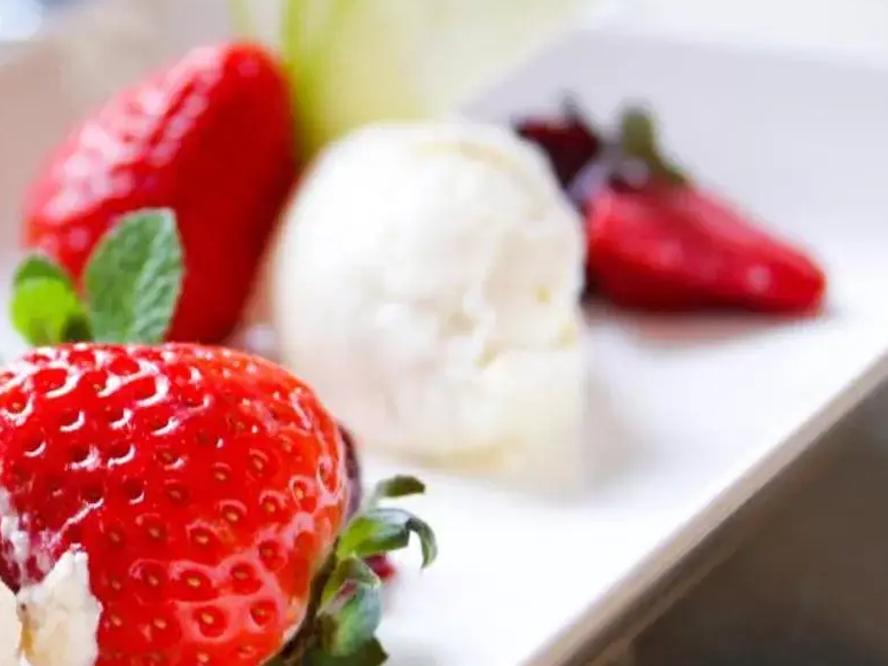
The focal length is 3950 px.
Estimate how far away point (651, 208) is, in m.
0.50
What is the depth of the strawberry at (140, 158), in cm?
49.6
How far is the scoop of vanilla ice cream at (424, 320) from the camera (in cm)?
47.4
